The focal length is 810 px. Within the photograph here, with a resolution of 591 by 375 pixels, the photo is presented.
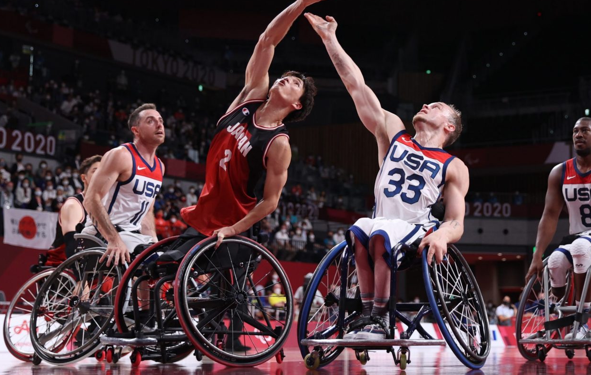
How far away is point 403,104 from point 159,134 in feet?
79.1

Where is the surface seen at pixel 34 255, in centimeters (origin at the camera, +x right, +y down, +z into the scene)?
(-497, 129, 1577)

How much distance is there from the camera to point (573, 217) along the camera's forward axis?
238 inches

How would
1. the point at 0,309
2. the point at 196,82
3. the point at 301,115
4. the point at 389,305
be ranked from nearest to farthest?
the point at 389,305
the point at 301,115
the point at 0,309
the point at 196,82

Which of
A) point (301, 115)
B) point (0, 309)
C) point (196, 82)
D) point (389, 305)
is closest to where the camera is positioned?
point (389, 305)

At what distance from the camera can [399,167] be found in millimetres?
4661

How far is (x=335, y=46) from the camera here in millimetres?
4915

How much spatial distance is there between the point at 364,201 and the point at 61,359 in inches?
838

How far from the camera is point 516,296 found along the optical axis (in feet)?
98.7

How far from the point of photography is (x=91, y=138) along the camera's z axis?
2075 cm

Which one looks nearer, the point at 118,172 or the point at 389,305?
the point at 389,305

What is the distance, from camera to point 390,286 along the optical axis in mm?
4205

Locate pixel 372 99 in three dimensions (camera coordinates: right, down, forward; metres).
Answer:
(0.46, -0.52, 4.80)

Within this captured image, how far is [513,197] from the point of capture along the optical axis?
91.2 feet

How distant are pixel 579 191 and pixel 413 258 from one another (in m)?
2.15

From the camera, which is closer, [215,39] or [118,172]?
[118,172]

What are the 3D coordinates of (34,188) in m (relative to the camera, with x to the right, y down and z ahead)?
(-5.13, 0.01, 16.19)

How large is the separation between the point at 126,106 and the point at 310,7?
9.12 m

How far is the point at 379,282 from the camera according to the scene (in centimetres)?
422

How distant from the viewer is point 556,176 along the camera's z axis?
20.1 feet

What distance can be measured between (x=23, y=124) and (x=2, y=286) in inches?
195

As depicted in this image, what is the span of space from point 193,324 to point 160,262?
1.68ft

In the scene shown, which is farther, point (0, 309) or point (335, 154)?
point (335, 154)
